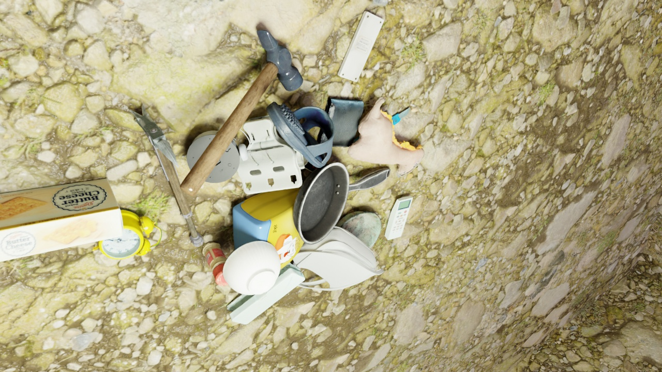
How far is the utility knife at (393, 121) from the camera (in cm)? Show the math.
Edges: (354, 140), (410, 106)
Physical size across the line of sight ~ 15.3 cm
Size in the image = sqrt((410 - 354)**2 + (140 - 106)**2) = 66 px
Focal length ~ 470 px
Depth = focal length * physical size / size in the image = 470 * 15.3 / 66 = 109.0 cm
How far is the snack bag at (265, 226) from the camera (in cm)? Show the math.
Edges: (281, 190), (282, 268)
Physical size across the line of sight ~ 17.3 cm
Size in the image = sqrt((282 - 281)**2 + (268 - 190)**2) = 78 px
Depth = focal length * physical size / size in the image = 470 * 17.3 / 78 = 104.2 cm
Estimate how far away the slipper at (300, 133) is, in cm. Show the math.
Edges: (268, 105), (329, 159)
Physical size across the line of sight ~ 15.3 cm
Size in the image = sqrt((329 - 268)**2 + (159 - 105)**2) = 81 px
Depth = focal length * physical size / size in the image = 470 * 15.3 / 81 = 88.8 cm
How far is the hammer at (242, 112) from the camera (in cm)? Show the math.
Edges: (270, 33), (189, 195)
Physical size across the line of sight ~ 30.9 cm
Size in the image = sqrt((270 - 189)**2 + (195 - 33)**2) = 181 px
Depth = focal length * physical size / size in the image = 470 * 30.9 / 181 = 80.2 cm
